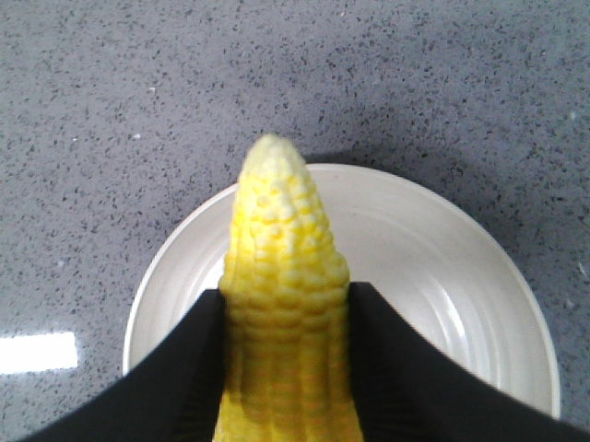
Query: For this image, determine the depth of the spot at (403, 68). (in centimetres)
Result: Its depth is about 23 centimetres.
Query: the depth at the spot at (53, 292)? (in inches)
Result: About 11 inches.
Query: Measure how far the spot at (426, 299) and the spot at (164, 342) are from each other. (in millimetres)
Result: That's roughly 160 millimetres.
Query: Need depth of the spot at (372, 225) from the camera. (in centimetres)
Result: 22 centimetres from the camera.
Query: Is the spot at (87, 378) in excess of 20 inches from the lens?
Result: No.
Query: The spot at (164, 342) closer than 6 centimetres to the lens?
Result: No.
